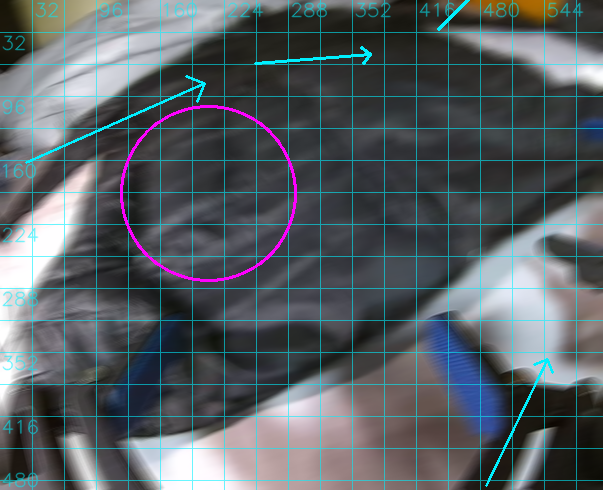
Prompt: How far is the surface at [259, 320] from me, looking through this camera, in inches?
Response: Approx. 5.0 inches

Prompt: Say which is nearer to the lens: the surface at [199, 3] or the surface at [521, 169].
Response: The surface at [521, 169]

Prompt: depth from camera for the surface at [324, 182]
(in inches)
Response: Approx. 6.8 inches

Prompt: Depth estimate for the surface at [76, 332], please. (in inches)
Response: Approx. 4.8 inches

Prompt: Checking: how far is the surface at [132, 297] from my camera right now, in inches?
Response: Approx. 5.3 inches

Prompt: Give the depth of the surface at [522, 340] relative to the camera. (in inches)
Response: Approx. 4.3 inches

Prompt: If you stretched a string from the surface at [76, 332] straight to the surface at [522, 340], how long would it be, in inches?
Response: Approx. 9.4 inches

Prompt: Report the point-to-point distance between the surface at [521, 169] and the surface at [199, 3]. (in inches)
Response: Approx. 29.5 inches

